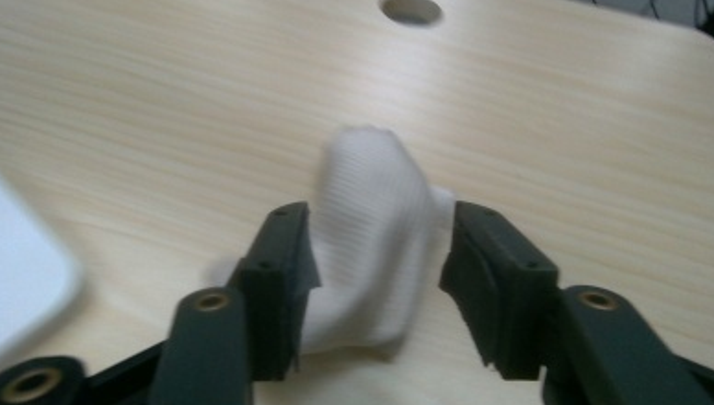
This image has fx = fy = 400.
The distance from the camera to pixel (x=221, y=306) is 65 millimeters.
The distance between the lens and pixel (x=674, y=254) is 209 millimeters.
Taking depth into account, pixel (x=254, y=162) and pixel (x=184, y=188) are 38 millimeters apart.
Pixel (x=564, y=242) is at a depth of 206 millimeters.
